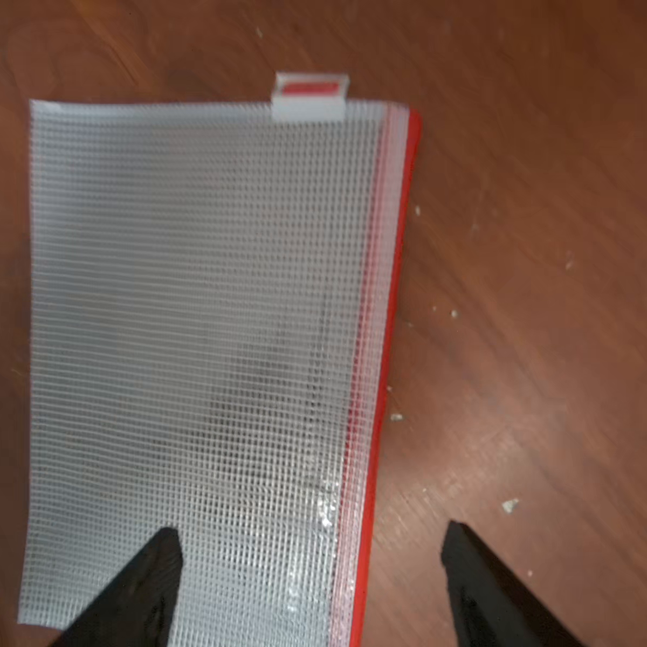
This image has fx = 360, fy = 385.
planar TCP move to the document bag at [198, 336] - 5.8 cm left, then 0.6 cm up
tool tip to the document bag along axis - 9.1 cm
